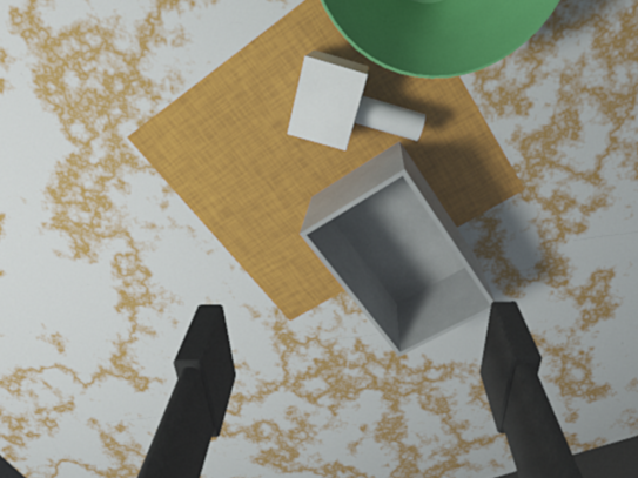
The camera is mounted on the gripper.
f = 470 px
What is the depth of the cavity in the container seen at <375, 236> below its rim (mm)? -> 79
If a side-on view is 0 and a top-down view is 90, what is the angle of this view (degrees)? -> 62
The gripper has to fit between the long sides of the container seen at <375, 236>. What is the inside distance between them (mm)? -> 99
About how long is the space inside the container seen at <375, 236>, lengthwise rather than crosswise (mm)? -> 153
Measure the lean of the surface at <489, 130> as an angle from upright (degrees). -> 88
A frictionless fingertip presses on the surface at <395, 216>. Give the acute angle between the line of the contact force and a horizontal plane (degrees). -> 90
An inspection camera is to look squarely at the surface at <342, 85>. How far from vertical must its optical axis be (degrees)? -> 0
